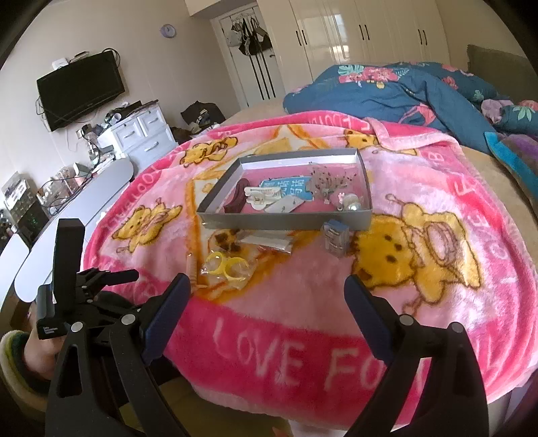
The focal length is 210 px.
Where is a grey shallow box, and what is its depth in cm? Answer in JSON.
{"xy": [285, 220], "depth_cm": 32.0}
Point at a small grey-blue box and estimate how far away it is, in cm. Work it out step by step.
Location: (336, 239)
Edges: (324, 237), (350, 240)
Size in the image = √((350 − 324)² + (240 − 237)²) = 26 px
True size ≈ 3.5 cm
Distance = focal length × true size ÷ size in the image = 210 × 3.5 ÷ 26 = 28.3 cm
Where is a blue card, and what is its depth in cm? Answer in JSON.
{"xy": [285, 188], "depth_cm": 41.9}
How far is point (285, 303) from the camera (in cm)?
23.4
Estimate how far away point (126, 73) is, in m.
1.232
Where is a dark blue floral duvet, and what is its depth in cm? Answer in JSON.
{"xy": [386, 90], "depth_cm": 47.5}
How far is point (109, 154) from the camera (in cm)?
110.8
